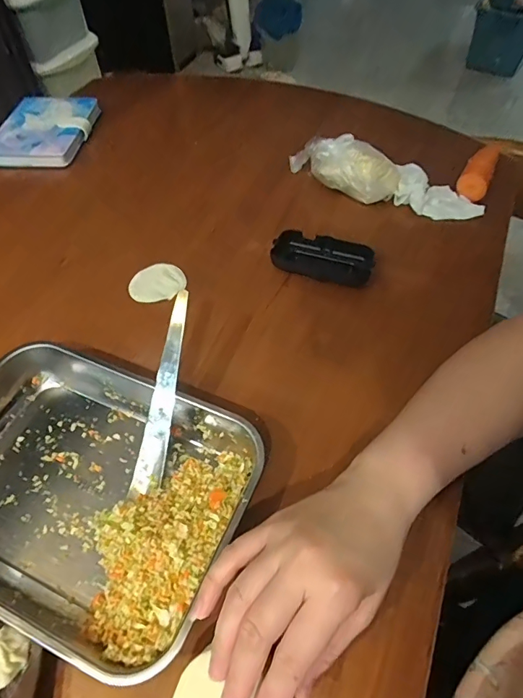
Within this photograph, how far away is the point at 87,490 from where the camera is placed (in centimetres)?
35.8

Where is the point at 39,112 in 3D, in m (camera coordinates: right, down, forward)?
(-0.356, -0.379, 0.699)

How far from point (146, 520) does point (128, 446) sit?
80 mm

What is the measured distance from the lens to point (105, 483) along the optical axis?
0.361 meters

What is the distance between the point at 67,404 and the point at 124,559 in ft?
0.534

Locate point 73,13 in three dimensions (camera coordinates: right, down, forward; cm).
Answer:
(-67.6, -120.5, 156.6)

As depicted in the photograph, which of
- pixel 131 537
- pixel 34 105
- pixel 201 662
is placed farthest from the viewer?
pixel 34 105

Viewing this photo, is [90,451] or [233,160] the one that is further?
[233,160]

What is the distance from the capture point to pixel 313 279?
49.7 cm

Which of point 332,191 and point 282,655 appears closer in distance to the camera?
point 282,655

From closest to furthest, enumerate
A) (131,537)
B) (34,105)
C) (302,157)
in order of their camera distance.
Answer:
(131,537), (302,157), (34,105)

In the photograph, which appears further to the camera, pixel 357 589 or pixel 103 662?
pixel 103 662

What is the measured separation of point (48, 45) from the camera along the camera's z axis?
156.4 centimetres

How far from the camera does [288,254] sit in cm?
50.7

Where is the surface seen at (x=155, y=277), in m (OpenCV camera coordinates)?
(-0.121, -0.082, 0.500)

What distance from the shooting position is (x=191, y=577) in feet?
0.942

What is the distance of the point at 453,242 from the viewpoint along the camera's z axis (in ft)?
1.807

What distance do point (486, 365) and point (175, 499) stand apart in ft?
0.919

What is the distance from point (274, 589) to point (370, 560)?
0.058m

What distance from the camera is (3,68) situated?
135.4 cm

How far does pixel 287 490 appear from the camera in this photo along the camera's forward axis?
0.358 metres

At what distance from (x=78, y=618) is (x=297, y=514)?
0.167 metres

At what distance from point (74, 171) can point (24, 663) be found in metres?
0.595
